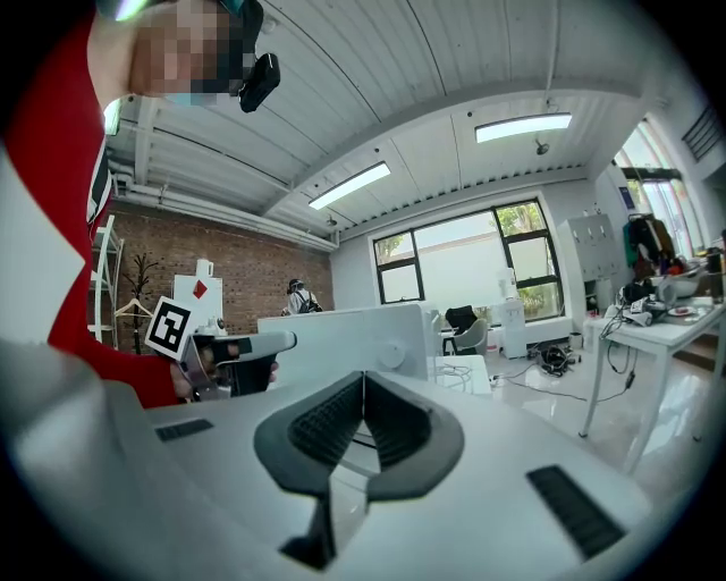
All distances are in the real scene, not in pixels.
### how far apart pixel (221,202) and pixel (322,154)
Around 1.72 metres

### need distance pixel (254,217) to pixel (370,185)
Around 1.78 metres

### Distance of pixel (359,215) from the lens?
Around 2.95 metres

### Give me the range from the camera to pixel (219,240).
Around 2.04 metres

